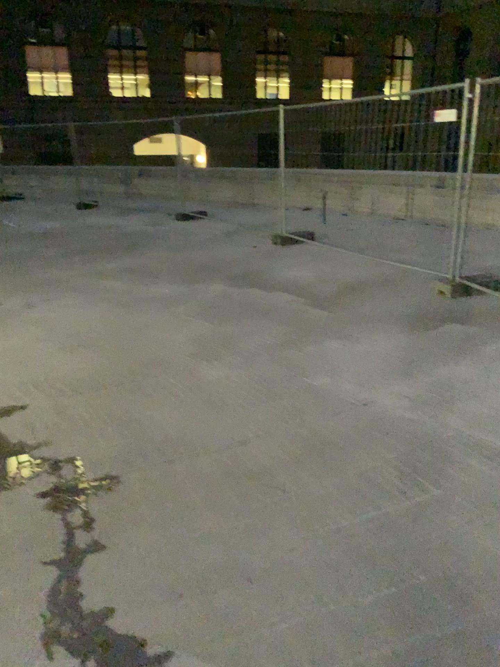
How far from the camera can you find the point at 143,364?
3922mm

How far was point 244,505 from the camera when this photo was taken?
2365mm

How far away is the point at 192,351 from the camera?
164 inches

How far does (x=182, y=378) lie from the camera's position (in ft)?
12.1

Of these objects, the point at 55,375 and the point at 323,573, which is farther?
the point at 55,375

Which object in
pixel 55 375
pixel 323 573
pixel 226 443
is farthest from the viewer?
pixel 55 375

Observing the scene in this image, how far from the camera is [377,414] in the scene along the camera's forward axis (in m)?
3.18

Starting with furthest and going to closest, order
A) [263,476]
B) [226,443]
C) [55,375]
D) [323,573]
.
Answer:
[55,375] → [226,443] → [263,476] → [323,573]

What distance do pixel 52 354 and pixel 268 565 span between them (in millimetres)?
2735

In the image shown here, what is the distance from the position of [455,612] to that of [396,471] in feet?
2.73

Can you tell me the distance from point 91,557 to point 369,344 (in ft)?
9.24

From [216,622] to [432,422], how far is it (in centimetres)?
177

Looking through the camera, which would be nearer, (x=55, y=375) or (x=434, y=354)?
(x=55, y=375)

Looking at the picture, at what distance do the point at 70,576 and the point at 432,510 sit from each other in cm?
145

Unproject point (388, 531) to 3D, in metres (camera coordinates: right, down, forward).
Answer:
(0.55, 0.81, 2.19)

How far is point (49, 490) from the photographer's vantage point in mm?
2492

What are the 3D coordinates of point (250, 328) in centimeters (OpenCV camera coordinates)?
(1, 2, 468)

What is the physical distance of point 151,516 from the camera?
2.31 metres

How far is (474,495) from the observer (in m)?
2.42

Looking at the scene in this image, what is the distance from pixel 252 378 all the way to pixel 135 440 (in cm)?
103

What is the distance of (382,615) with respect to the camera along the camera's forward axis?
5.93 ft

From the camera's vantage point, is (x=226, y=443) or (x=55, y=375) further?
(x=55, y=375)

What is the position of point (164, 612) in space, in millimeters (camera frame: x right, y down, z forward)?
(-280, 943, 1825)
